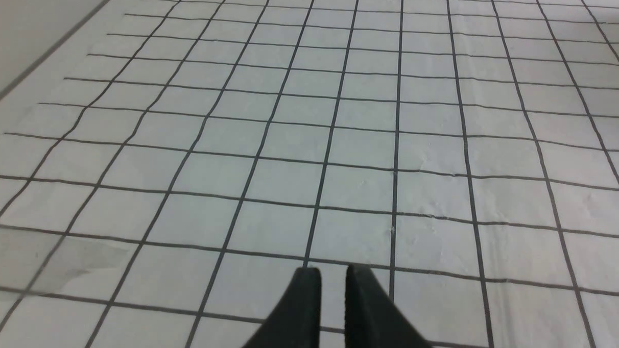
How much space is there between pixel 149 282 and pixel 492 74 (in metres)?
0.311

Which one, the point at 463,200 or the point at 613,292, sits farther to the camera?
the point at 463,200

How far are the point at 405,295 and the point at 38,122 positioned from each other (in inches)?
11.47

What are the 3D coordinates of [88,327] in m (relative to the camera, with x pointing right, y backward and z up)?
(-0.106, -0.223, -0.074)

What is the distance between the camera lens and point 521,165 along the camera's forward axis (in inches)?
12.00

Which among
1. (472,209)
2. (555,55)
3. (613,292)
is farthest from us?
(555,55)

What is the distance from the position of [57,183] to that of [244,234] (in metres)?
0.130

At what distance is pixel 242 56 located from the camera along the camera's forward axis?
0.414 m

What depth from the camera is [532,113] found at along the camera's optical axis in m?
0.347

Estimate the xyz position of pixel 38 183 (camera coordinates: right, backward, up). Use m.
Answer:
(-0.172, -0.297, -0.006)

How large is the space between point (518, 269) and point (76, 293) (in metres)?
0.230

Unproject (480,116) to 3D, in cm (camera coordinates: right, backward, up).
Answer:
(12.8, -34.5, 4.3)

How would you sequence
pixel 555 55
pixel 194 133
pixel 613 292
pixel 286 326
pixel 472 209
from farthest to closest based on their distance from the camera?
pixel 555 55, pixel 194 133, pixel 472 209, pixel 613 292, pixel 286 326

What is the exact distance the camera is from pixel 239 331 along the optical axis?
220 millimetres

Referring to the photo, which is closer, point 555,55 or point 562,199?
point 562,199

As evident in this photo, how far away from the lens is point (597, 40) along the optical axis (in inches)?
16.93

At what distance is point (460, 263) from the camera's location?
248 millimetres

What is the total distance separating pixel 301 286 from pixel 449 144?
0.806 ft

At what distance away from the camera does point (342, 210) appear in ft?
0.906

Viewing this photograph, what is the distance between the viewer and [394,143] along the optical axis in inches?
12.71

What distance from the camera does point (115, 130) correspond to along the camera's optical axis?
337mm

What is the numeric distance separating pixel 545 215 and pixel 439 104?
0.399ft

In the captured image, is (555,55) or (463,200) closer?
(463,200)
